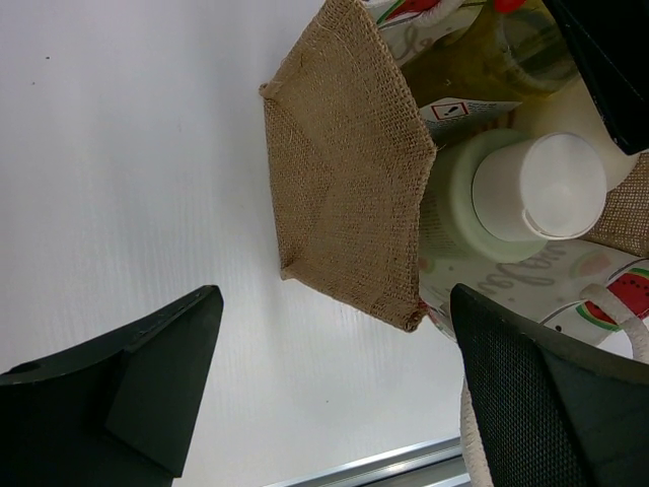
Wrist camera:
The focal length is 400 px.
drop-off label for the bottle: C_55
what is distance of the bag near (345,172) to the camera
about 201 mm
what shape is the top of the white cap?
The top of the white cap is round.
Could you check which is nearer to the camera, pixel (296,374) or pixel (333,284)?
pixel (333,284)
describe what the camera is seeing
A watermelon-print bag with burlap sides lies on a white surface, holding bottles with white and yellowish tones, with dark gripper fingers at the edges of the view.
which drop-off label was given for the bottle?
C_55
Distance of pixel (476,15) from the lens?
about 162 mm
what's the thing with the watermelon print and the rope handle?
It's a bag, with burlap on its side.
